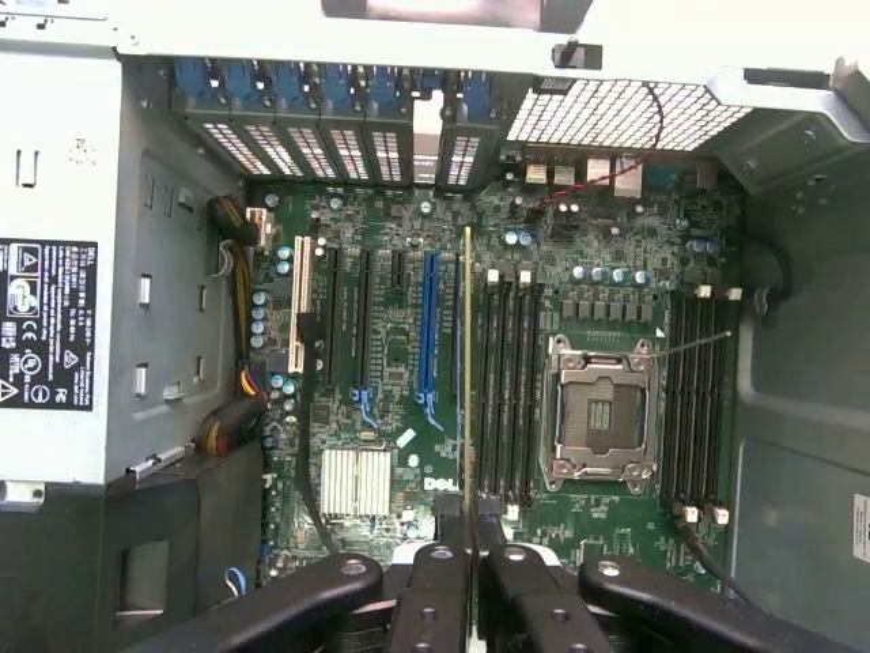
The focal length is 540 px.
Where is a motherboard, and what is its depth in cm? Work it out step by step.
Location: (600, 293)
Edge pixels: (264, 369), (731, 377)
Size in the image = √((731 - 264)² + (377 - 369)²) = 467 px
Real size ≈ 30.8 cm
Distance = focal length · real size / size in the image = 540 · 30.8 / 467 = 35.6 cm
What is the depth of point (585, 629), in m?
0.079
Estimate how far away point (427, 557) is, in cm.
10.7
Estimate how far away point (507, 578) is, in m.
0.098
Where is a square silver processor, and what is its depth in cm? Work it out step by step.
Location: (600, 400)
Edge pixels: (596, 479), (601, 353)
Size in the image = √((601 - 596)² + (479 - 353)²) = 126 px
Real size ≈ 8.2 cm
Distance = focal length · real size / size in the image = 540 · 8.2 / 126 = 35.1 cm
